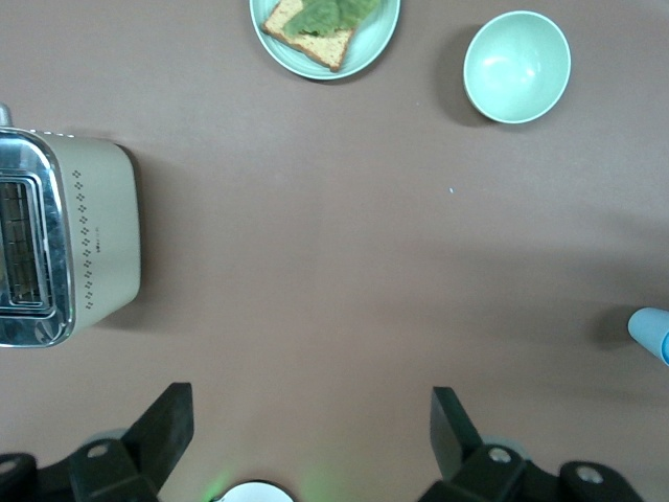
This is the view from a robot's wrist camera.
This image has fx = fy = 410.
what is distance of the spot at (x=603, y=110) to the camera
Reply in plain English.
57.2cm from the camera.

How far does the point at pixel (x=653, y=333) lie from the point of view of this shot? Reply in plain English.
Estimated at 56.6cm.

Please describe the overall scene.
The photo shows a plain, brownish-grey surface with a white and chrome toaster at the left and a plate holding bread and a green leaf at the top. An empty pale green bowl is at the upper right, and a light blue cylindrical object is at the right edge. Dark gripper parts are visible along the bottom.

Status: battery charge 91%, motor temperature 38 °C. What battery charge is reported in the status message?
91%

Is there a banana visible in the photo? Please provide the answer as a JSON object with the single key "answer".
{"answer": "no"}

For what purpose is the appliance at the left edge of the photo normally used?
Toasting slices of bread.

